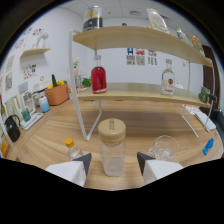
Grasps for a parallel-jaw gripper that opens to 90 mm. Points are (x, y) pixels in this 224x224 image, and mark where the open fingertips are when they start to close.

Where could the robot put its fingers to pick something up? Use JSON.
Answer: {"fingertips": [[93, 142], [131, 140]]}

